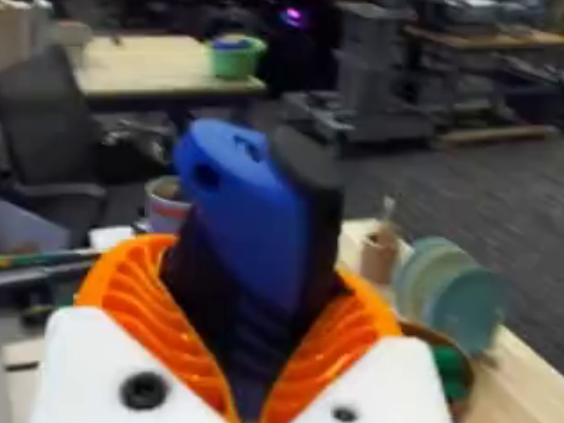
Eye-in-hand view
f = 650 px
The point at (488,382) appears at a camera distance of 0.79 m.
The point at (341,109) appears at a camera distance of 4.52 m.
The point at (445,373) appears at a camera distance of 0.63 m.
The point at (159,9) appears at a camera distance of 5.57 m.
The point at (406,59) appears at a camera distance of 4.89 m.
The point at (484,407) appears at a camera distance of 0.74 m.
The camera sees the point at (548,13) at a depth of 5.20 m.
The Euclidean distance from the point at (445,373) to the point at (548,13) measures 5.22 m.
